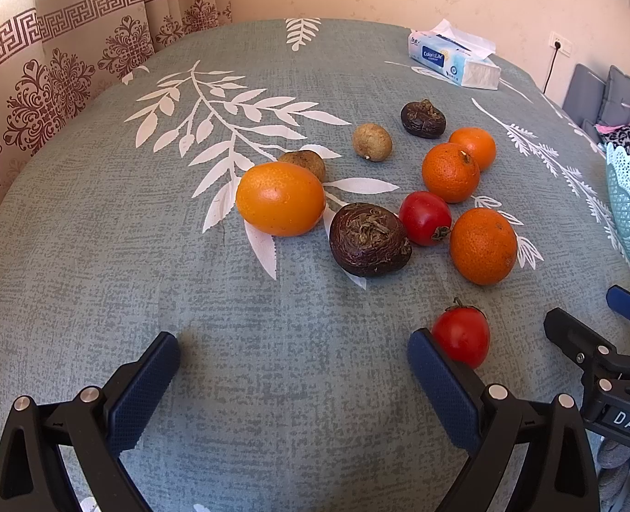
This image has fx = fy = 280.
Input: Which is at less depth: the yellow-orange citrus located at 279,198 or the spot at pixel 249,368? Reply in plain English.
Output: Between the spot at pixel 249,368 and the yellow-orange citrus located at 279,198, the nearer to the camera turns out to be the spot at pixel 249,368.
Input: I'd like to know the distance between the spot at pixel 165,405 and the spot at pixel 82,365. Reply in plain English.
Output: In the real scene, the spot at pixel 165,405 and the spot at pixel 82,365 are separated by 50 millimetres, point to point.
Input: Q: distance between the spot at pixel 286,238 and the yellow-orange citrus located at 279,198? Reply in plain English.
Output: In the real scene, the spot at pixel 286,238 and the yellow-orange citrus located at 279,198 are separated by 26 millimetres, point to point.
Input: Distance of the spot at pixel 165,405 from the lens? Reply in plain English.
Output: From the viewpoint of this photo, the spot at pixel 165,405 is 90 millimetres away.
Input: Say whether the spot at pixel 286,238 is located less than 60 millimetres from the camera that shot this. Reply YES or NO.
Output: NO.
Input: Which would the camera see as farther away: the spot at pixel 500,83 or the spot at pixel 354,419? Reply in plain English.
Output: Between the spot at pixel 500,83 and the spot at pixel 354,419, the object deeper in the scene is the spot at pixel 500,83.
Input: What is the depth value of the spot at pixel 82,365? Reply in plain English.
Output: The spot at pixel 82,365 has a depth from the camera of 92 millimetres.
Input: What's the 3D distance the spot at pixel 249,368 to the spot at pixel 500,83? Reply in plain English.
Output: The direct distance between the spot at pixel 249,368 and the spot at pixel 500,83 works out to 532 millimetres.
